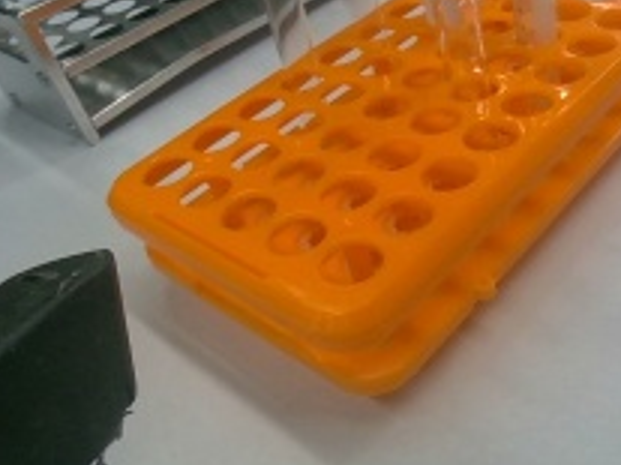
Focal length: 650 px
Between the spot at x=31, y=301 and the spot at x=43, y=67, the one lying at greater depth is the spot at x=43, y=67.
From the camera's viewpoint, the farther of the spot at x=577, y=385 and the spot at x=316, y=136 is the spot at x=316, y=136.
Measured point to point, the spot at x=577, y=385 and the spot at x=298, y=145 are 12.1 cm apart.
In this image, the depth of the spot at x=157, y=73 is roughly 38.5 cm.
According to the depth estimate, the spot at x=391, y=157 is 22.0 cm from the camera.
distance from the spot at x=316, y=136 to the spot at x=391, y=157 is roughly 2.9 cm
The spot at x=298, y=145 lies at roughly 23.0 cm from the camera.
